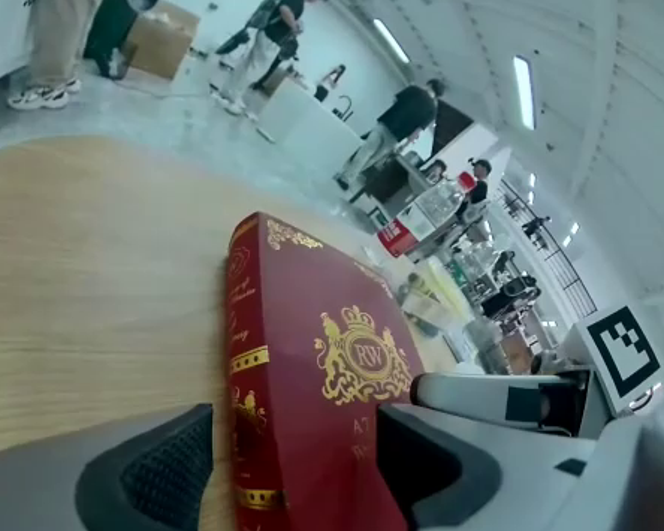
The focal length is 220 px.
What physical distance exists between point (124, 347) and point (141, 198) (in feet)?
0.420

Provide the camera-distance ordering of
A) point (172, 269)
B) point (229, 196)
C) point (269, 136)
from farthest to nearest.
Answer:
1. point (269, 136)
2. point (229, 196)
3. point (172, 269)

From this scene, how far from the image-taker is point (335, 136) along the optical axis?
228.5 cm

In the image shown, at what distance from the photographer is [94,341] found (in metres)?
0.073

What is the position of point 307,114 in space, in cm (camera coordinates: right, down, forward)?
(-19.2, -143.0, 196.8)

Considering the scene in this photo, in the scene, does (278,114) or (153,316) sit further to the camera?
(278,114)

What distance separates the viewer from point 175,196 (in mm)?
176

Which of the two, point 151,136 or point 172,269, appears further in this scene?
point 151,136

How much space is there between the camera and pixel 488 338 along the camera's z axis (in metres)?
3.398

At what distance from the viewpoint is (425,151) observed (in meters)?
5.287

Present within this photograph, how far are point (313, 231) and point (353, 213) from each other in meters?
2.177

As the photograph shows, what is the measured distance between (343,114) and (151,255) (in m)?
3.312

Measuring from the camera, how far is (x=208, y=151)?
1161 millimetres

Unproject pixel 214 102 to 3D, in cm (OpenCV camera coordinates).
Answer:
(-104.7, -160.7, 178.4)

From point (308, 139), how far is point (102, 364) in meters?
2.494

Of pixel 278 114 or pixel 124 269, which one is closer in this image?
pixel 124 269

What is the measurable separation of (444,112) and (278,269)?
6.352 metres

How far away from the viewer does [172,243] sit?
0.146 m

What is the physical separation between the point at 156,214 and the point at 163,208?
12 millimetres

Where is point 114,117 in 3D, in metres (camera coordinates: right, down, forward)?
(-1.067, -0.827, 0.760)

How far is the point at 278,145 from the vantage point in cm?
209.8

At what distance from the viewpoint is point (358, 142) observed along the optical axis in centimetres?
246.1

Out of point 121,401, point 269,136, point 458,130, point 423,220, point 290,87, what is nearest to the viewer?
point 121,401
